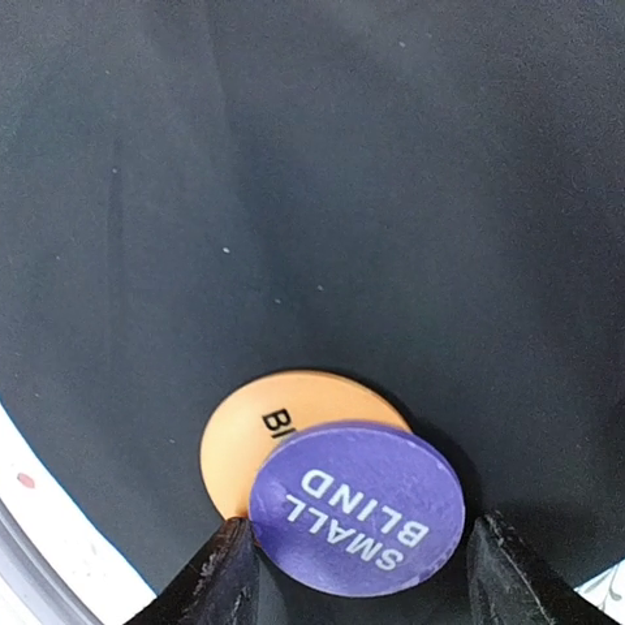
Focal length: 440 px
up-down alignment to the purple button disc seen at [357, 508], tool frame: 0.7 in up
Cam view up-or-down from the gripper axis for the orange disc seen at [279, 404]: Up
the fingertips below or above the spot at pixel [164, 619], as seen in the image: Above
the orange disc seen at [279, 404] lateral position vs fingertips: 0.7 in left
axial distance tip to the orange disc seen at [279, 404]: 0.3 in
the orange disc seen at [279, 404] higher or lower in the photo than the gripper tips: Higher
